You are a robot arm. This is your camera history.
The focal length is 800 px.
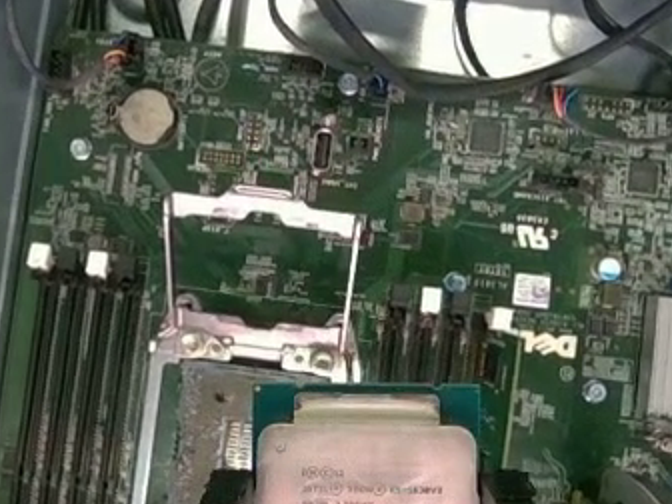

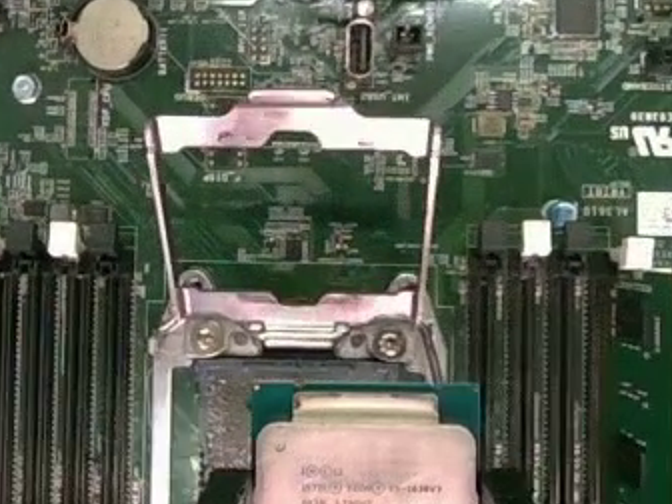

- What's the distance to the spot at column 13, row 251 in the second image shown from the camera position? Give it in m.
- 0.194 m.
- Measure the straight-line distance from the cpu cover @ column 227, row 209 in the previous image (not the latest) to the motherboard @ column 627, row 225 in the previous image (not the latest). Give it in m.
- 0.144 m.
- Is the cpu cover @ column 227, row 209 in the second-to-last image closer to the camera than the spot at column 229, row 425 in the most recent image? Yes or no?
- No.
